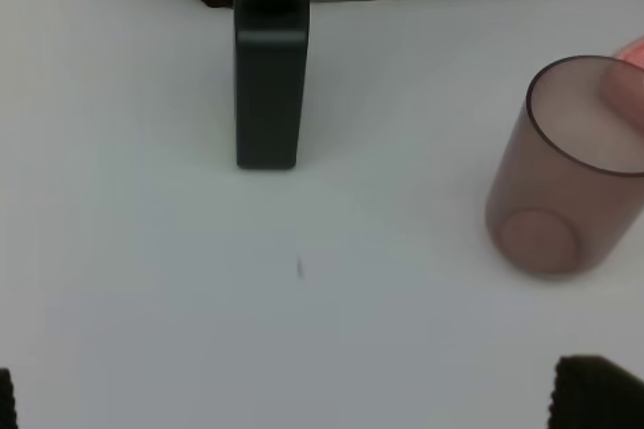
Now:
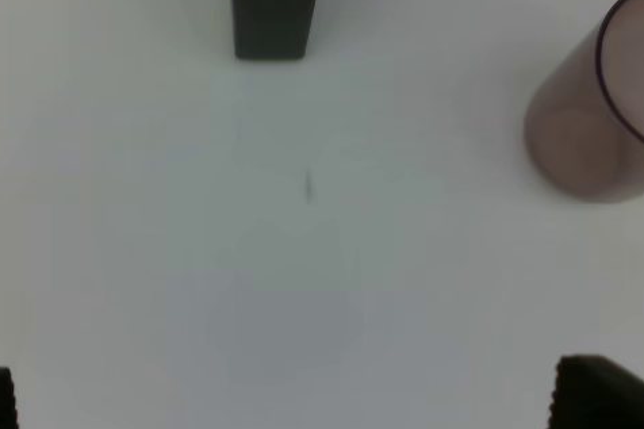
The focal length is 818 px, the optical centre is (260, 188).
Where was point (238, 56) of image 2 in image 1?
[239, 163]
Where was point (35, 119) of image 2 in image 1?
[62, 216]
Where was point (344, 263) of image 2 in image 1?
[335, 332]
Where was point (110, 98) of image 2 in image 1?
[128, 200]
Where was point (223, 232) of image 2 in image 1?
[225, 305]
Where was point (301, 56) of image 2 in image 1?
[292, 164]
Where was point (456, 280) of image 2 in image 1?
[440, 348]
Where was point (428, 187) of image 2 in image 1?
[408, 271]
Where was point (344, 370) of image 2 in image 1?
[338, 426]
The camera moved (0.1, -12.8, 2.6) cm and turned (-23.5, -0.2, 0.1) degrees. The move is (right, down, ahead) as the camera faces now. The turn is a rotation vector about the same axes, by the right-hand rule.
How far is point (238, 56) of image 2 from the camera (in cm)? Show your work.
Same point in image 1: (239, 163)
Lens distortion: small
Without the rotation = (239, 163) rotated by (23.5, 0.2, -0.1) degrees = (239, -198)
Parallax in y = -198 - 56 = -254 px
Pixels from centre = -198 - 188 = -386 px
Depth = (focal length * move down - pixels from centre * move ahead) / parallax = (818 * (-12.8) - (-386) * 2.6) / (-254) = (-10470.4 - (-1003.6)) / (-254) = -9466.8 / (-254) = 37.3 cm
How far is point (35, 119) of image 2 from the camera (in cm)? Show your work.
Same point in image 1: (62, 216)
Lens distortion: small
Without the rotation = (62, 216) rotated by (23.5, 0.2, -0.1) degrees = (50, -134)
Parallax in y = -134 - 119 = -253 px
Pixels from centre = -134 - 188 = -322 px
Depth = (focal length * move down - pixels from centre * move ahead) / parallax = (818 * (-12.8) - (-322) * 2.6) / (-253) = (-10470.4 - (-837.2)) / (-253) = -9633.2 / (-253) = 38.1 cm
